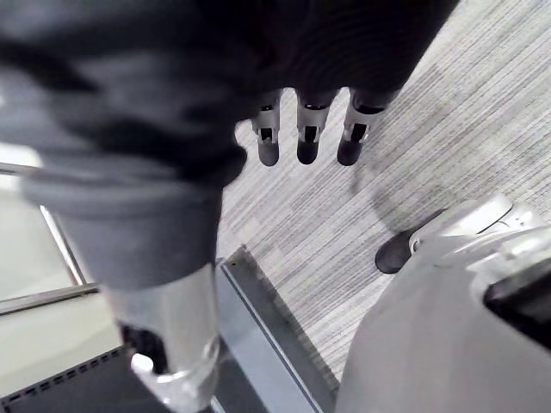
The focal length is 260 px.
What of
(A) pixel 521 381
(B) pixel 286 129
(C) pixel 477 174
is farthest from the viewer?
(B) pixel 286 129

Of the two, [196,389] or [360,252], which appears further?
[360,252]

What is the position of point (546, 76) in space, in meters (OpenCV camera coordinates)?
(0.494, -0.249, 0.450)

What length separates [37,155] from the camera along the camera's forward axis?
1.90 inches

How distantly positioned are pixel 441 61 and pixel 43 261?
1.019m

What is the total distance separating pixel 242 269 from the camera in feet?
2.125

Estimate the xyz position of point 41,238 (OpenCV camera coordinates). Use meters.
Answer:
(-0.605, 0.060, 0.697)

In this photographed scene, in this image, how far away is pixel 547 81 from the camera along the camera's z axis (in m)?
0.450

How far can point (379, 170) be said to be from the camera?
1.881 feet

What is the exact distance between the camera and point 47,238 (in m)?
0.710

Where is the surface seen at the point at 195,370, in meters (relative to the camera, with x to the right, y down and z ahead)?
(-0.022, 0.046, 0.079)

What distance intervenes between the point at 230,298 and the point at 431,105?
1.885ft

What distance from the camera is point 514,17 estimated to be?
0.464 meters

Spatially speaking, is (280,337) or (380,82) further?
(280,337)

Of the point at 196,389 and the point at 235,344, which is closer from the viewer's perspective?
the point at 196,389

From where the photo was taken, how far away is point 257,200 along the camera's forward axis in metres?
0.700

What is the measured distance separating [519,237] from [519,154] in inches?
18.72

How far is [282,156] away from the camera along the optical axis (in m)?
0.664

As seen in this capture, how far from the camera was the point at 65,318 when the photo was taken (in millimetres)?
619

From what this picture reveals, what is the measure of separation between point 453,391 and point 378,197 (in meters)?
0.538

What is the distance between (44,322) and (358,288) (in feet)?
2.327

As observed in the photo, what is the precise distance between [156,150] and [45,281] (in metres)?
0.810

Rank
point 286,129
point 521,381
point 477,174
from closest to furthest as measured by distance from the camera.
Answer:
1. point 521,381
2. point 477,174
3. point 286,129
